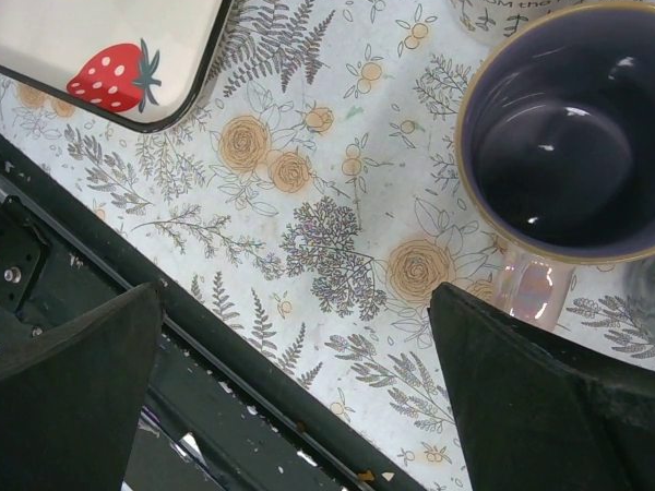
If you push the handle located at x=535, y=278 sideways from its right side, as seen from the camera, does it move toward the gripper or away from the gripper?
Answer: toward the gripper
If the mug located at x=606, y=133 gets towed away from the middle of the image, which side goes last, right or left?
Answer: left
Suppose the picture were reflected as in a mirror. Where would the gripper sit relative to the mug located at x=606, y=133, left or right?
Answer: right
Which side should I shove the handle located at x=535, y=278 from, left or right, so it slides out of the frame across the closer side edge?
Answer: left
